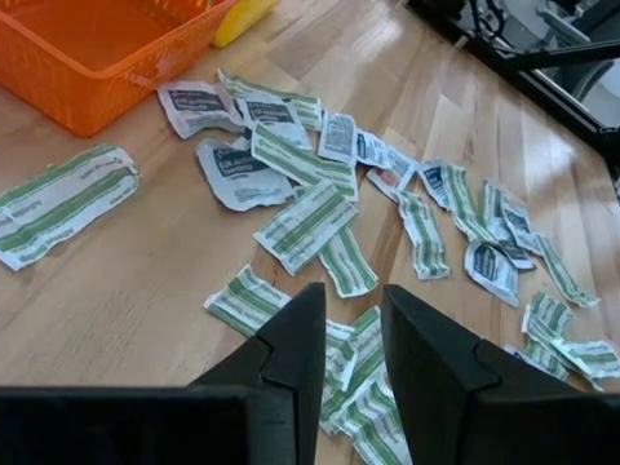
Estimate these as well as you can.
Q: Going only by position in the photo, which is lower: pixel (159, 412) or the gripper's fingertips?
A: pixel (159, 412)
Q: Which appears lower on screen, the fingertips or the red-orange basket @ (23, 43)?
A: the fingertips
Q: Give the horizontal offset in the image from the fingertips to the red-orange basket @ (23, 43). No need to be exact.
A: left by 14 cm
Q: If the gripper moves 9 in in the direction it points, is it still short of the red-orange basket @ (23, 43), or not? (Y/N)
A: N
